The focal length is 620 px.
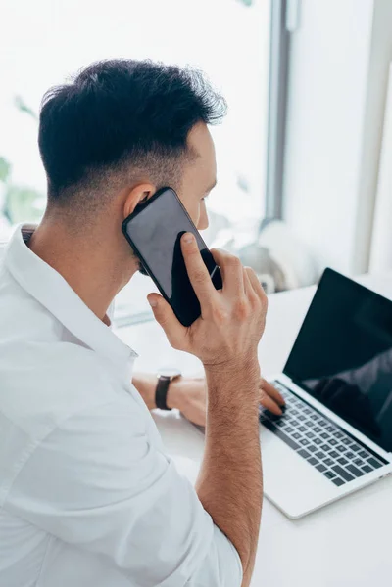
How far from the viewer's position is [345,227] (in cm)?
188

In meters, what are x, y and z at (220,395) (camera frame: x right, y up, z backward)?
(0.03, -0.14, -0.84)

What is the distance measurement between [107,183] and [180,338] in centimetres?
23

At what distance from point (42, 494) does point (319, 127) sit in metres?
1.55

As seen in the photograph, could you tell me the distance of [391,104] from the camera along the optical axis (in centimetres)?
169

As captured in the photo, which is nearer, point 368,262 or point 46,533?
point 46,533

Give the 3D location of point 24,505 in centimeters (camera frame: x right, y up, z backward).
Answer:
(-17, -21, -61)

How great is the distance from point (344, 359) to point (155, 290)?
1.01 m

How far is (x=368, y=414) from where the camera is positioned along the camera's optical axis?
98 centimetres

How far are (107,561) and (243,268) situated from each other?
42 centimetres

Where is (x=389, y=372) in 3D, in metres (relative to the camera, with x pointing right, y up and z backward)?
(0.30, -0.12, -0.97)

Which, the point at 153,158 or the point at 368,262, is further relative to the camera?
the point at 368,262

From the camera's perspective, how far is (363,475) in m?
0.90

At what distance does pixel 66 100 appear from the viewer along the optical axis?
79cm

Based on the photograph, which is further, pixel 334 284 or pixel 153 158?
pixel 334 284

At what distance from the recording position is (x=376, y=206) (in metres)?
1.80

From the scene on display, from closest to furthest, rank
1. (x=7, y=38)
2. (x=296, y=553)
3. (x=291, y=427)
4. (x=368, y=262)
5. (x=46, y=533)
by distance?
(x=46, y=533) → (x=296, y=553) → (x=291, y=427) → (x=7, y=38) → (x=368, y=262)

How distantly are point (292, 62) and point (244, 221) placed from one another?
52cm

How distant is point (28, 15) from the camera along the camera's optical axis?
1611 millimetres

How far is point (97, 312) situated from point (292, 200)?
4.49 feet

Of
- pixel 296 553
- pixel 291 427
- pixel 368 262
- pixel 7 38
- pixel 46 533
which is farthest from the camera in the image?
pixel 368 262

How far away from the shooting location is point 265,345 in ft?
4.19

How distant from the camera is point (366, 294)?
1.03m
